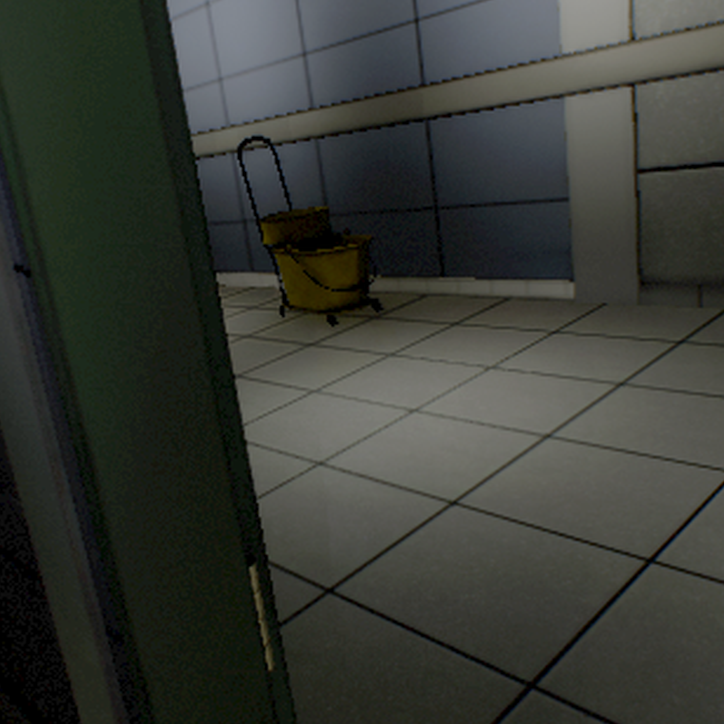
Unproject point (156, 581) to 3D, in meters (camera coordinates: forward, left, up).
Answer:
(0.94, 0.27, -0.28)

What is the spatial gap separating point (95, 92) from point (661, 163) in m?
3.19

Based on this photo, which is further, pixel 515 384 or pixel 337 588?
pixel 515 384

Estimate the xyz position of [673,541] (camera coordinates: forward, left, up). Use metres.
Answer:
(1.90, -0.68, -0.41)

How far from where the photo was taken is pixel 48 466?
0.88m

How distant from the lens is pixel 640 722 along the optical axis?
1390mm

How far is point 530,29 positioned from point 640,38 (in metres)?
0.52

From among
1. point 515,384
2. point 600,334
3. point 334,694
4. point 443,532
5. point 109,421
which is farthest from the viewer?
point 600,334

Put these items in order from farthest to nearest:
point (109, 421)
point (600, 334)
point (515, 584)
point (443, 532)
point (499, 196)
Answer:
point (499, 196) → point (600, 334) → point (443, 532) → point (515, 584) → point (109, 421)

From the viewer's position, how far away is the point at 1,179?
758 millimetres

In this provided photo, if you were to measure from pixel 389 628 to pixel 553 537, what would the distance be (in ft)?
1.70

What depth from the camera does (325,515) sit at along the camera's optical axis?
2141mm

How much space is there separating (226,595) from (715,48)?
121 inches

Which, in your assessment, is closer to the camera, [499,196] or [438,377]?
[438,377]

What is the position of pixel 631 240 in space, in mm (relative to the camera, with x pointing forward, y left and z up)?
(3699, -1154, 548)

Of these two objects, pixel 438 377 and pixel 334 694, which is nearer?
pixel 334 694

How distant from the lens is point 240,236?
5421mm

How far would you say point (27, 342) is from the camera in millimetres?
823

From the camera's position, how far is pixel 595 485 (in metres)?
2.19

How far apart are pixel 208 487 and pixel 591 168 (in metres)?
3.15

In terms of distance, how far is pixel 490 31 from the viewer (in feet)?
12.5

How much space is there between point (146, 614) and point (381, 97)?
12.4 feet

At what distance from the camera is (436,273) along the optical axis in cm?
445
